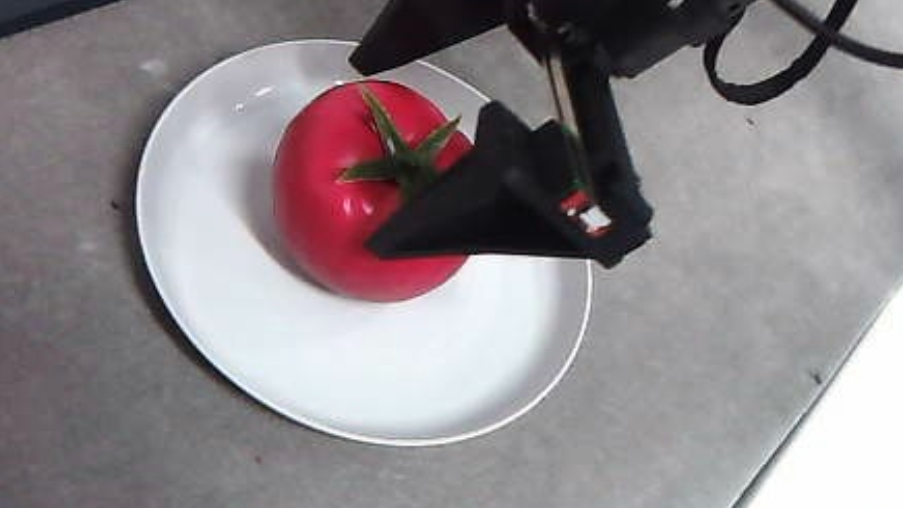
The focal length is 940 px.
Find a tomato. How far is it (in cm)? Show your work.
Location: (359, 133)
Edge pixels: (366, 299), (374, 81)
Size in pixels = √((374 - 366)² + (299 - 81)²) = 218 px
True size ≈ 8.2 cm
Depth = focal length × true size / size in pixels = 940 × 8.2 / 218 = 35.4 cm
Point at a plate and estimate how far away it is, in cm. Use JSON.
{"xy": [438, 368], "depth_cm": 38.4}
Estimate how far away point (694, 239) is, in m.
0.49
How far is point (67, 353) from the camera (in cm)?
32.4
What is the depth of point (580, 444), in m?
0.40
